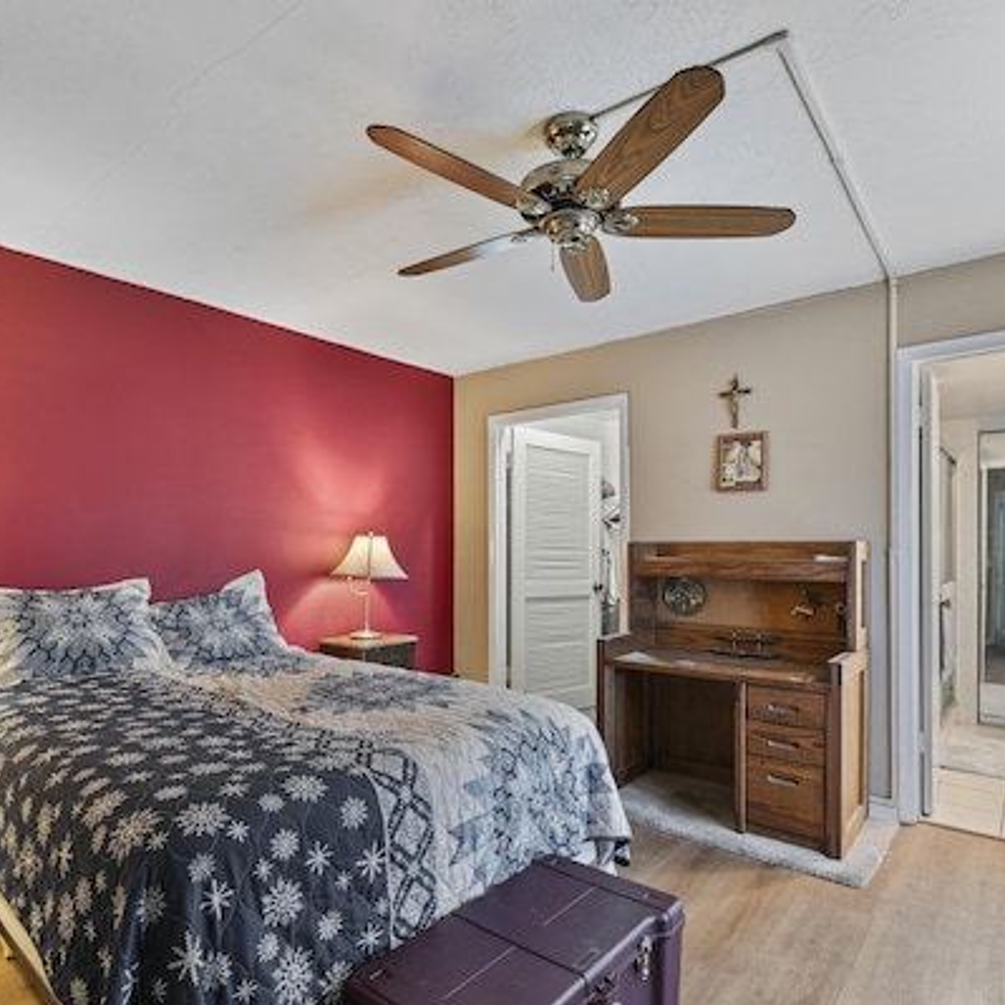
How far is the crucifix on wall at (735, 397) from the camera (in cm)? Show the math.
Endpoints: (747, 385), (730, 428)
Real size ≈ 24.4 cm
Apparent size = sqrt((747 - 730)^2 + (428 - 385)^2) = 46 px
Focal length ≈ 670 px
Depth = focal length * real size / apparent size = 670 * 24.4 / 46 = 355.4 cm
